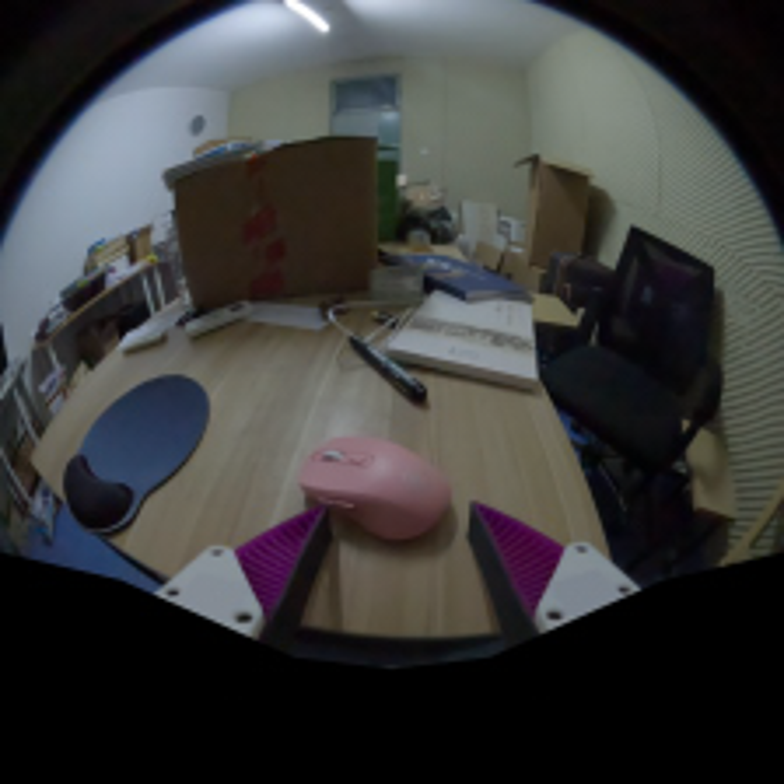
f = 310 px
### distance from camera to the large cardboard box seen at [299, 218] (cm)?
Roughly 46.8 cm.

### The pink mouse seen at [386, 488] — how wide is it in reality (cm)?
Roughly 5.5 cm.

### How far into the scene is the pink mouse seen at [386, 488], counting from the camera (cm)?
Roughly 17.7 cm.

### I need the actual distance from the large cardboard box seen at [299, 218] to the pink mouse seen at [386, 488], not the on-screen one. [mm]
Roughly 497 mm.

